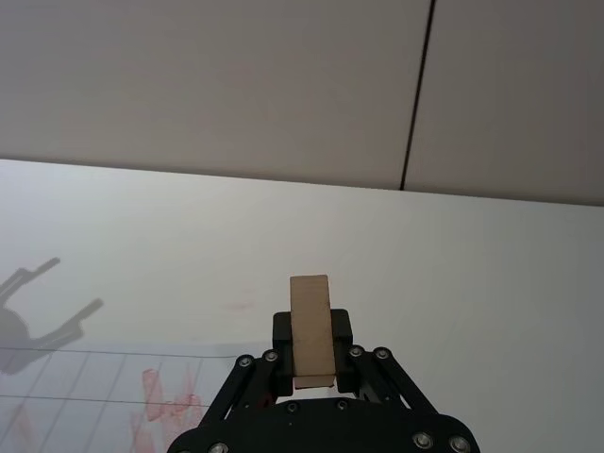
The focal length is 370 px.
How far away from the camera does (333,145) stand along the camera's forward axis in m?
0.451

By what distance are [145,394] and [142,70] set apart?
0.354 meters

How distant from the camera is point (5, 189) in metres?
0.445

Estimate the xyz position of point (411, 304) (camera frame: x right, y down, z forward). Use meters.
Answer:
(0.100, 0.072, 0.342)

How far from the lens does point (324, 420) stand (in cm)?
10.5

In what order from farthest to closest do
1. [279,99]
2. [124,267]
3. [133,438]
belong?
[279,99] > [124,267] > [133,438]

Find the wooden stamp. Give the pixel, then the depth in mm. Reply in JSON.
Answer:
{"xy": [311, 322], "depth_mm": 159}

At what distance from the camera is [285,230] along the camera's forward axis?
0.405 metres

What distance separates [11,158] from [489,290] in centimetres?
65.9

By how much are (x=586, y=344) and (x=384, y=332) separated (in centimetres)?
17.0

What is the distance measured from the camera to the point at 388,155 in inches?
17.53

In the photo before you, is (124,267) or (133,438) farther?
(124,267)

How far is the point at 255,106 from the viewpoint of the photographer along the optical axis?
0.437 meters

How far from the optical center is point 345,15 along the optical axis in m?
0.363

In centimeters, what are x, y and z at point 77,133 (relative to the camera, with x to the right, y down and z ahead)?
(-30.9, -12.7, 50.3)

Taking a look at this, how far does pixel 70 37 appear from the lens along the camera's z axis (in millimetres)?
425

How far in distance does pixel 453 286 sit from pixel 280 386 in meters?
0.258

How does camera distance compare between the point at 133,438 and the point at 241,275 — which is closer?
the point at 133,438
